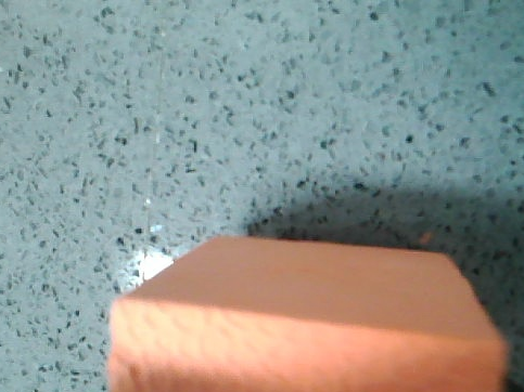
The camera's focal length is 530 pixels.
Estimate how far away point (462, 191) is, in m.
0.136
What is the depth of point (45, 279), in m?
0.168
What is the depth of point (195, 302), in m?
0.087
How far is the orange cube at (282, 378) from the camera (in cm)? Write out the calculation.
Actual span ≈ 6.3 cm
Opposite edges: (109, 378), (505, 378)
Span in the image = 505 - 109 = 396 px
Depth = focal length × actual span / span in the image = 530 × 6.3 / 396 = 8.4 cm
